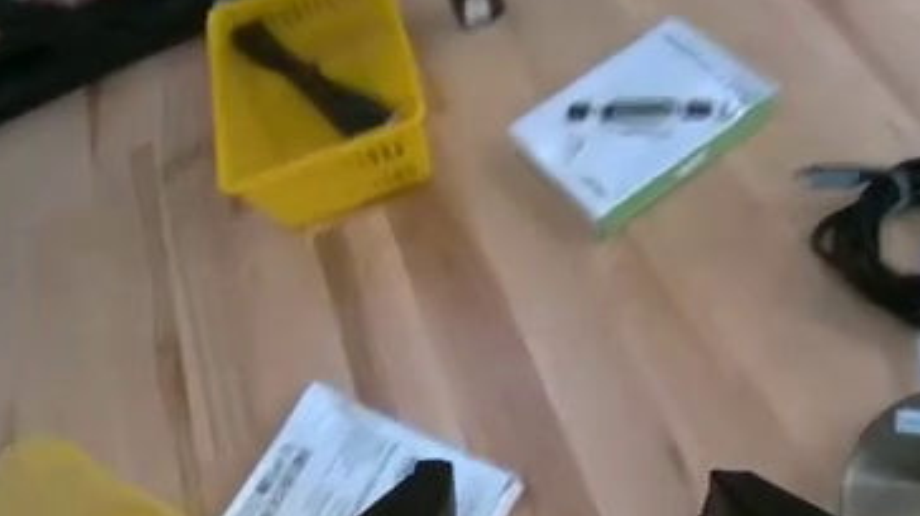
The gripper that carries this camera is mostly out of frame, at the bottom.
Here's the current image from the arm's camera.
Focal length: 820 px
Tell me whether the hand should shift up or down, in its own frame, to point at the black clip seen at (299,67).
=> Up.
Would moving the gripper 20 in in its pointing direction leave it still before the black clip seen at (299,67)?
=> No.
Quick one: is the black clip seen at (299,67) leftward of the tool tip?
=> Yes.
